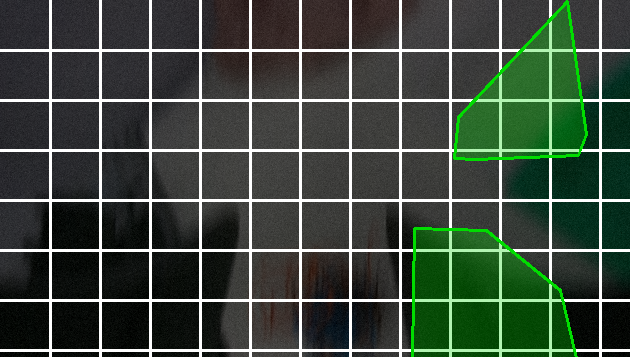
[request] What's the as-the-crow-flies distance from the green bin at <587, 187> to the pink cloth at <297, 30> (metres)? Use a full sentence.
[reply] The straight-line distance between the green bin at <587, 187> and the pink cloth at <297, 30> is 0.372 metres.
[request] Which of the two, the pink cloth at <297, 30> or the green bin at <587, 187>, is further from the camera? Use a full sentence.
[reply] Of the pink cloth at <297, 30> and the green bin at <587, 187>, the more distant from the viewpoint is the pink cloth.
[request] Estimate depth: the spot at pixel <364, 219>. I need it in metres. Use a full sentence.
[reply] From the lens, the spot at pixel <364, 219> is about 0.335 metres away.
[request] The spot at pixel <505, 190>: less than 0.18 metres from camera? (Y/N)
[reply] N
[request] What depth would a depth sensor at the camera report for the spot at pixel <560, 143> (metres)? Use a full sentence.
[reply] Along the camera's viewing axis, the spot at pixel <560, 143> is 0.221 metres out.
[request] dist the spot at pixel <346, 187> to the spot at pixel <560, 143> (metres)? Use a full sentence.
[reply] As the crow flies, the spot at pixel <346, 187> to the spot at pixel <560, 143> is 0.196 metres.
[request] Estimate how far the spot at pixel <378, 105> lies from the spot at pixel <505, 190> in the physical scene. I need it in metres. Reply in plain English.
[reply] Straight-line distance, the spot at pixel <505, 190> to the spot at pixel <378, 105>: 0.178 metres.
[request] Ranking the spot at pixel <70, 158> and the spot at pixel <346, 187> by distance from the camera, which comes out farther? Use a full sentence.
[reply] Comparing the spot at pixel <70, 158> with the spot at pixel <346, 187>, the object at greater depth is the spot at pixel <70, 158>.
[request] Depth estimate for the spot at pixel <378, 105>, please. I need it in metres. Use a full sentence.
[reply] The camera sees the spot at pixel <378, 105> at a depth of 0.387 metres.
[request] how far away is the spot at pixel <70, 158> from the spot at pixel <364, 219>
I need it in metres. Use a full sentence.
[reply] The direct distance between the spot at pixel <364, 219> and the spot at pixel <70, 158> works out to 0.574 metres.
